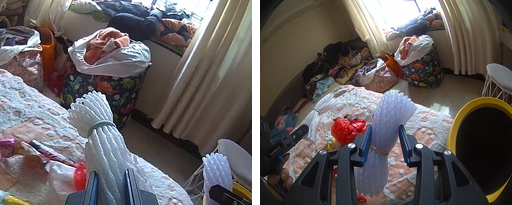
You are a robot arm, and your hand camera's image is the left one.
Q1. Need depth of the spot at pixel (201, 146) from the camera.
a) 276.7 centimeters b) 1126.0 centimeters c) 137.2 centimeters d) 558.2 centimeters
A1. c

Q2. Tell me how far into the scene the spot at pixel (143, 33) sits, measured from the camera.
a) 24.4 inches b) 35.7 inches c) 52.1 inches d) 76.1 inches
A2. c

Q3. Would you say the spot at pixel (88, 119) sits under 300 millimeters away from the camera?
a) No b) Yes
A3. b

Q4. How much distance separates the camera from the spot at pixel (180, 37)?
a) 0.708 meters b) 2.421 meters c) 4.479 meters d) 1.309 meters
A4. d

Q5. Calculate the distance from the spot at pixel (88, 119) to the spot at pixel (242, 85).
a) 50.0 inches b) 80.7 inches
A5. a

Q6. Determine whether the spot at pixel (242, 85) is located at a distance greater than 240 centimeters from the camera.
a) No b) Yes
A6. a

